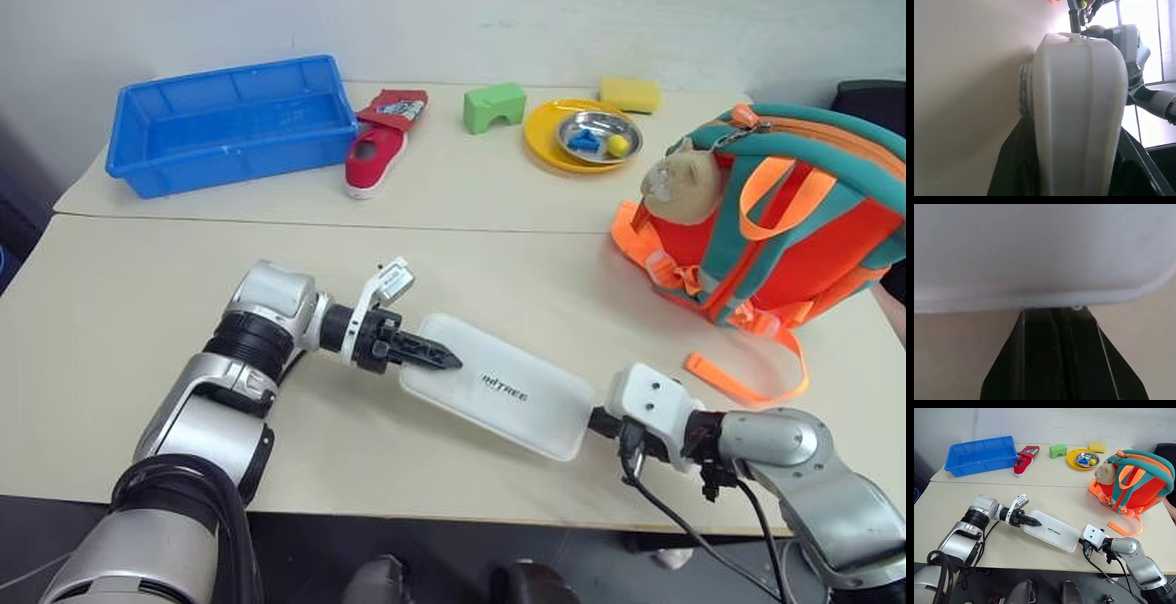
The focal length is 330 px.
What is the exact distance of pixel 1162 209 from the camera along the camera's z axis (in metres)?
0.091

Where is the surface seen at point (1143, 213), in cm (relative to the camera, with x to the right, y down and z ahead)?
(2.7, -2.4, 8.9)

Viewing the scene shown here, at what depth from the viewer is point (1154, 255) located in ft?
0.298

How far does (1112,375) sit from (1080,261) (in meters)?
0.030

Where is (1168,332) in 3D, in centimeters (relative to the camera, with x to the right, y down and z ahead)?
(3.7, 0.9, 10.2)

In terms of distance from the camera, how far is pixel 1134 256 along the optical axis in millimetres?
88

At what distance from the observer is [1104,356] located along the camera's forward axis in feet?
0.219

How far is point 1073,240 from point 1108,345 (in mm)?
28

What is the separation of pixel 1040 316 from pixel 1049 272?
0.037 feet

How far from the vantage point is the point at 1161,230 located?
3.57 inches

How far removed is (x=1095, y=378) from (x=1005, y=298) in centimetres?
2.7

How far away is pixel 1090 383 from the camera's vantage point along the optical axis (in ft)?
0.202

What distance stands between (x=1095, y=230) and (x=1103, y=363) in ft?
0.117

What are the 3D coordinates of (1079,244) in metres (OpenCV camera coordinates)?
(0.008, -0.014, 0.082)

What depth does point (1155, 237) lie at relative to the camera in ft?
0.296

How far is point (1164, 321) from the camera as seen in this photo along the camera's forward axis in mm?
101

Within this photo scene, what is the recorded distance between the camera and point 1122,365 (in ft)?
0.217
